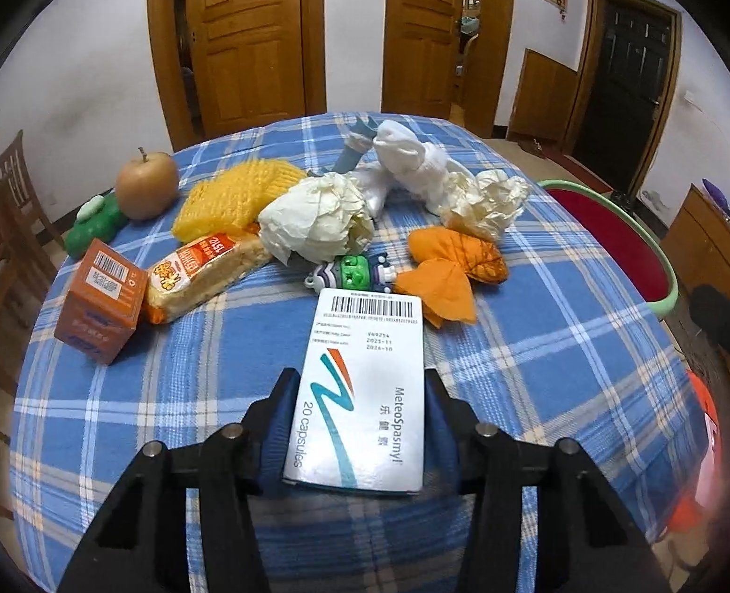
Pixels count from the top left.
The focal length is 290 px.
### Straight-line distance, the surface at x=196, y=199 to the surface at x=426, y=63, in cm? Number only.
234.5

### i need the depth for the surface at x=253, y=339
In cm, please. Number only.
13.9

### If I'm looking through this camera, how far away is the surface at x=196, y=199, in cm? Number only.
18.0

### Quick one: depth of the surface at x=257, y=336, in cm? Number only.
14.0

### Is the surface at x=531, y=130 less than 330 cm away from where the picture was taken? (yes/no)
yes

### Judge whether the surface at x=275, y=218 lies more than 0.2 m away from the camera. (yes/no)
no

